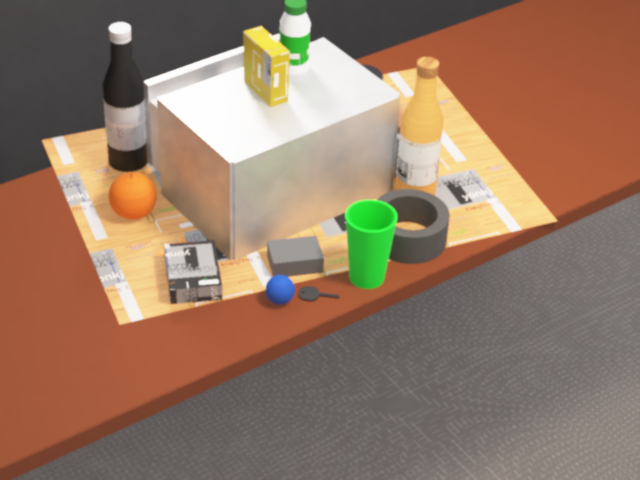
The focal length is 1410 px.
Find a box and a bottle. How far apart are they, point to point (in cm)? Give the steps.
Box: pixel (193, 272), depth ≈ 189.5 cm
Bottle: pixel (421, 132), depth ≈ 198.0 cm
Gap across the image ≈ 36.8 cm
Depth gap = 198.0 − 189.5 = 8.5 cm
Straight-line distance = √(gap across the image² + depth gap²) = √(36.8² + 8.5²) = 37.8 cm
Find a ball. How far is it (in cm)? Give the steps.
Location: (280, 289)
Edge pixels: (269, 279), (290, 299)
Apparent size = √((290 − 269)² + (299 − 279)²) = 29 px
Real size ≈ 3.9 cm
Depth = focal length × real size ÷ apparent size = 1410 × 3.9 ÷ 29 = 189.6 cm
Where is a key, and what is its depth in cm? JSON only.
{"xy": [313, 294], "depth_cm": 190.6}
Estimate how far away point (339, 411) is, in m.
2.99
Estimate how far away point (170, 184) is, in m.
2.03
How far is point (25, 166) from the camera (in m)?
2.44
